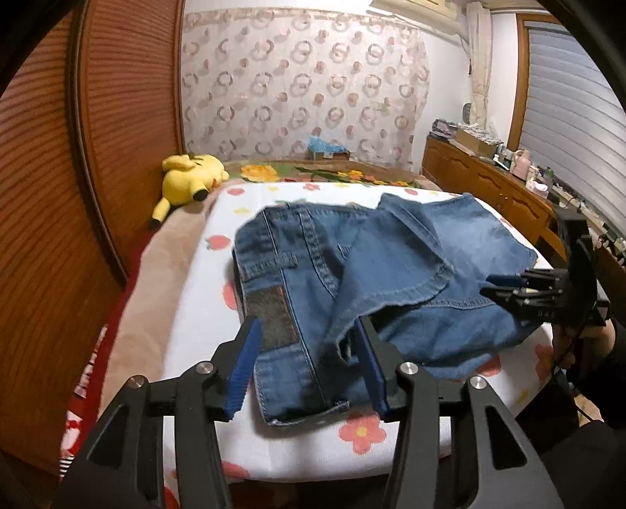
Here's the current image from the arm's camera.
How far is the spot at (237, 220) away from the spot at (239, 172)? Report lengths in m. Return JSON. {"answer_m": 0.915}
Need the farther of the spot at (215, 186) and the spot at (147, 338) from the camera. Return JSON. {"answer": "spot at (215, 186)"}
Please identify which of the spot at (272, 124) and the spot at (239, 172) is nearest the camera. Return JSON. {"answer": "spot at (239, 172)"}
